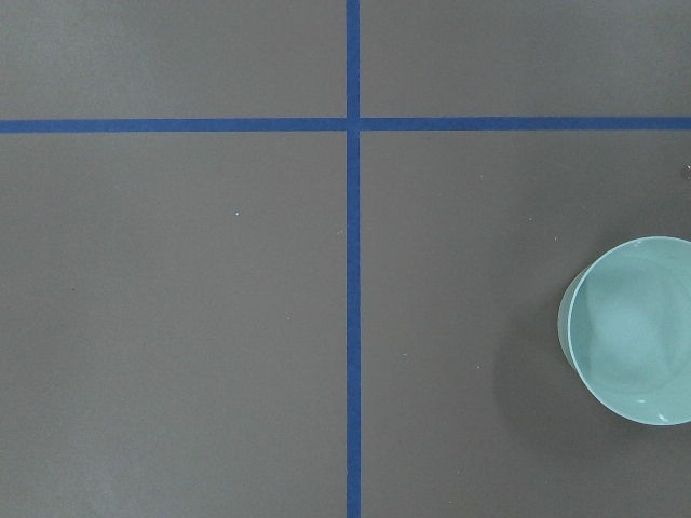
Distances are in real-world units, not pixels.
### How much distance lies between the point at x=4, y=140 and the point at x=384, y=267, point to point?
12.0 inches

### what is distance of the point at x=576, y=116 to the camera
14.8 inches

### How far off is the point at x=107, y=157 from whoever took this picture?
14.9 inches

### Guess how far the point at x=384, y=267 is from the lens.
14.6 inches

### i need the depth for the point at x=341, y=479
14.4 inches

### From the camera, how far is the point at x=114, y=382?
14.6 inches

